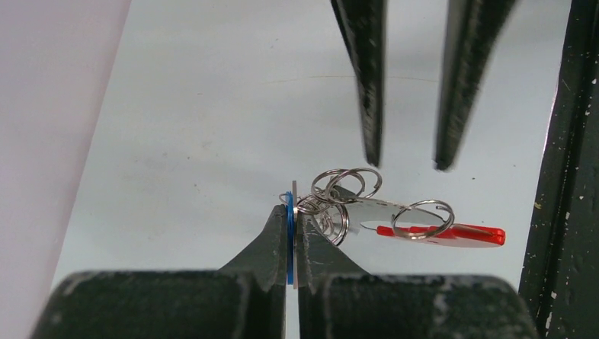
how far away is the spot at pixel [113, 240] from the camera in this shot 554 millimetres.
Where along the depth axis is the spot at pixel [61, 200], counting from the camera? 600 millimetres.
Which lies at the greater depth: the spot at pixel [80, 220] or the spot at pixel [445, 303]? The spot at pixel [80, 220].
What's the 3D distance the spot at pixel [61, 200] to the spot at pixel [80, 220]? 52 millimetres.
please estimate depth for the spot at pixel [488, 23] 83 millimetres.
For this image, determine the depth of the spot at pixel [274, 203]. 443 millimetres.
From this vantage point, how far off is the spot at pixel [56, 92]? 562 millimetres.
